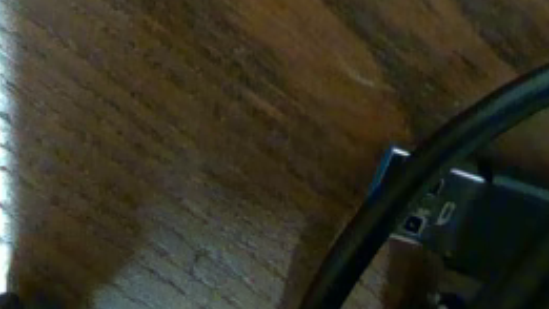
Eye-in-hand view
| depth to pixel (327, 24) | 3.3 in. |
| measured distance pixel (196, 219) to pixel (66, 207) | 0.7 in. |
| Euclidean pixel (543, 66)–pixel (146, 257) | 2.3 in. |
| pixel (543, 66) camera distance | 3.5 in. |
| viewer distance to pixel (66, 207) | 3.6 in. |
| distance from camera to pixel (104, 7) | 3.2 in. |
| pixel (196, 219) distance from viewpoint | 3.7 in. |
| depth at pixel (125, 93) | 3.4 in. |
